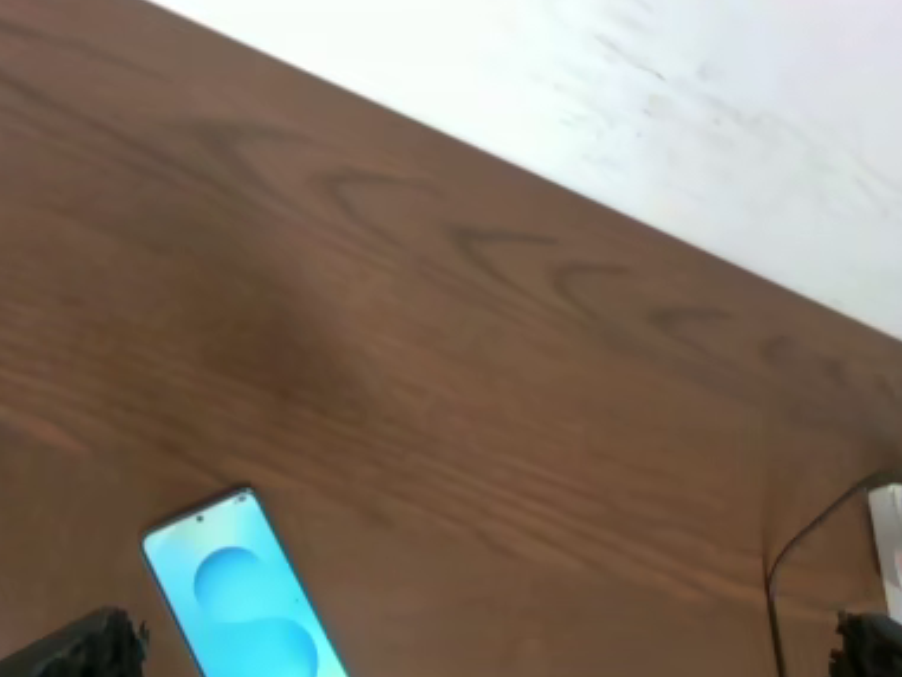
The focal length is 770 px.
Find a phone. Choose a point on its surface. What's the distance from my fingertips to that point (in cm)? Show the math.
Where the fingertips would meet: at (476, 656), depth: about 9.5 cm
Phone: at (233, 592), depth: about 42.4 cm
Forward = object depth - fingertip depth = 42.4 - 9.5 = 32.9 cm
Right of the fingertips: about -13.8 cm
Down from the fingertips: about 8.2 cm
Straight-line distance = sqrt(forward^2 + right^2 + down^2) = sqrt(32.9^2 + (-13.8)^2 + 8.2^2) = 36.6 cm
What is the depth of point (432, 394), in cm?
54.8
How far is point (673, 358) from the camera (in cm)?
68.1
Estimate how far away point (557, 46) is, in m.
0.583
